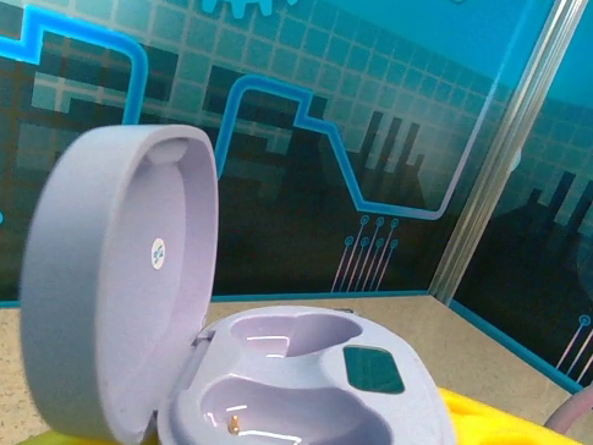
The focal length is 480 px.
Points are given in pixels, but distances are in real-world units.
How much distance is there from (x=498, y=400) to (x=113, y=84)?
0.607 metres

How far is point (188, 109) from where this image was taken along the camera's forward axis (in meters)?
0.559

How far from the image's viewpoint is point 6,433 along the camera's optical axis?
35.3cm

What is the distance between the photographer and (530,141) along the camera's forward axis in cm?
86.2

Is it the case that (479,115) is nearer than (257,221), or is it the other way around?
(257,221)

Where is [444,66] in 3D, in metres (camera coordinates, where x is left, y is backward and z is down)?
(-0.232, -0.751, -0.244)

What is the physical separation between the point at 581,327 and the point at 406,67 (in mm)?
506

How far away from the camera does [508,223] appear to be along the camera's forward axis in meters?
0.884

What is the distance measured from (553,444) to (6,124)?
0.527 meters

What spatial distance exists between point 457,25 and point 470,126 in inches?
7.12

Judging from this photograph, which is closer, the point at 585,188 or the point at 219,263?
the point at 219,263

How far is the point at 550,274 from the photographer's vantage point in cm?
81.4

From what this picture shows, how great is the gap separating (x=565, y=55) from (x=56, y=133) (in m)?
0.810

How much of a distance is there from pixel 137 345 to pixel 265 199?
60.0 cm

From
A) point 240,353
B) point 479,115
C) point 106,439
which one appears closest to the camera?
point 106,439

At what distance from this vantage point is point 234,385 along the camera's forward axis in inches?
2.63

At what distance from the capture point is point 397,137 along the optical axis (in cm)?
75.8

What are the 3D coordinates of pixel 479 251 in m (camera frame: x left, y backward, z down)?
(-0.358, -0.925, 0.057)

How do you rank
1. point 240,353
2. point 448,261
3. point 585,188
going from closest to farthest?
1. point 240,353
2. point 585,188
3. point 448,261

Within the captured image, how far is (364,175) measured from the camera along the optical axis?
0.754 m

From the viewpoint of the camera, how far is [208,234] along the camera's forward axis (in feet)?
0.309

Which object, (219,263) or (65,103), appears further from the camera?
(219,263)

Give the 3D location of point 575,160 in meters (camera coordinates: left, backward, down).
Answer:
(-0.470, -0.797, -0.104)
